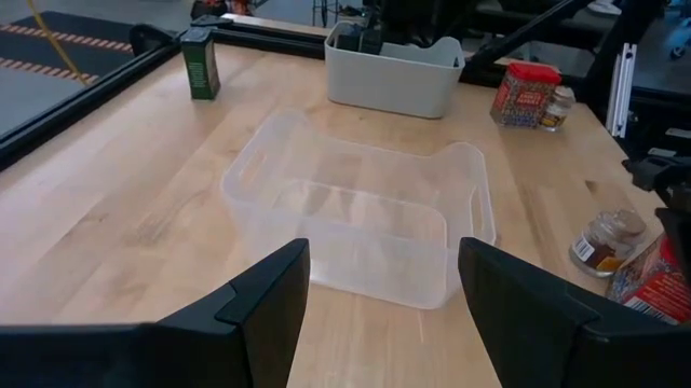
Prompt: lateral offset of the grey bin at x=394, y=74 from the end effector's fingertips.
[A] left: 5.1 cm
[B] right: 5.1 cm
Response: [B] right: 5.1 cm

Prompt: Need the vertical delta between the gripper's pointing axis and the grey bin at x=394, y=74 in gripper coordinates.
[A] down: 5.0 cm
[B] up: 5.0 cm
Response: [B] up: 5.0 cm

Prompt: what's the forward distance to the grey bin at x=394, y=74 from the fingertips along the approach axis
[A] 190.3 cm
[B] 87.7 cm
[C] 40.4 cm
Response: [C] 40.4 cm

